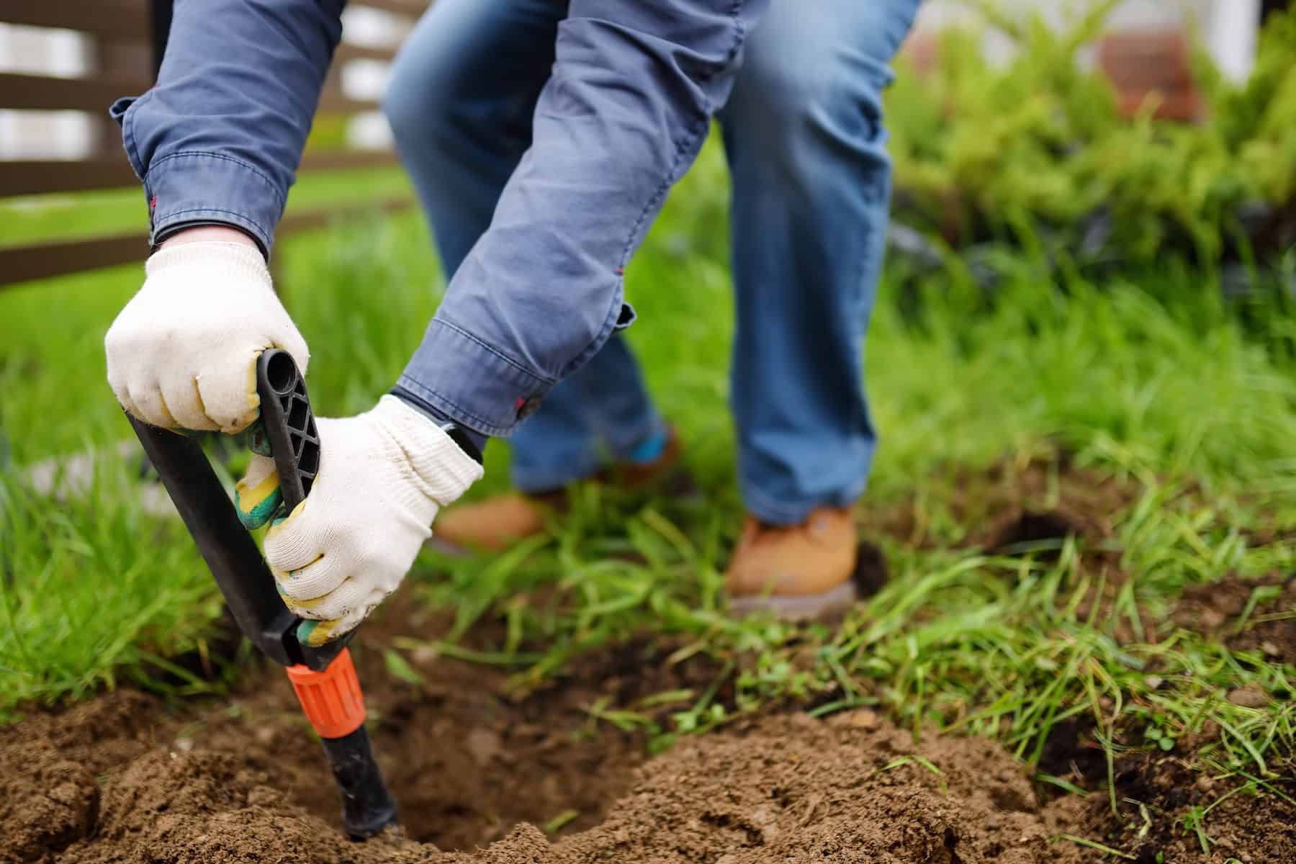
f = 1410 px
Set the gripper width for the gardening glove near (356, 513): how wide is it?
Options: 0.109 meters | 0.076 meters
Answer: 0.109 meters
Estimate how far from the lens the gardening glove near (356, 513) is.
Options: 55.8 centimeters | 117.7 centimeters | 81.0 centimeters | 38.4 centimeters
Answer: 81.0 centimeters
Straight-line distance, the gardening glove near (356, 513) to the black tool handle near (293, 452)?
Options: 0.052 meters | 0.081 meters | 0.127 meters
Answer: 0.052 meters
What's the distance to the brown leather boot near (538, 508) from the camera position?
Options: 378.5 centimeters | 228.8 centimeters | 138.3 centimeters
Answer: 138.3 centimeters
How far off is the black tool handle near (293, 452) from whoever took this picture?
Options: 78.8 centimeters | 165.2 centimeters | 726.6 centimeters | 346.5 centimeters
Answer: 78.8 centimeters
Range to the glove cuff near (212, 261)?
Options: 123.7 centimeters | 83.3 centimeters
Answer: 83.3 centimeters
